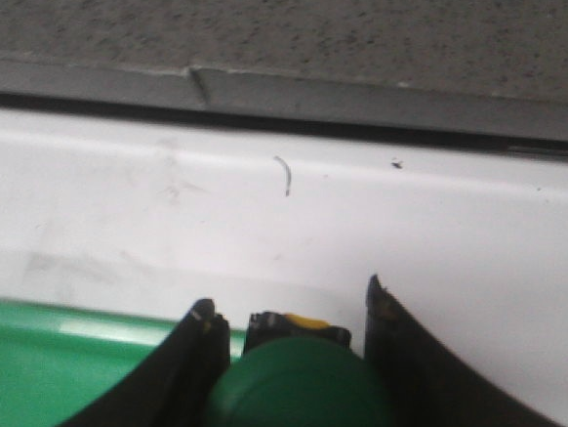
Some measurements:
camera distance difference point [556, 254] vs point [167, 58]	6.7 cm
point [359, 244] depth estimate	29.2 cm
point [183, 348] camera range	8.8 cm
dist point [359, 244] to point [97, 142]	18.0 cm
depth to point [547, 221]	28.9 cm
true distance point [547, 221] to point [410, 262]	8.6 cm
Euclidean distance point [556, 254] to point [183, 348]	26.6 cm
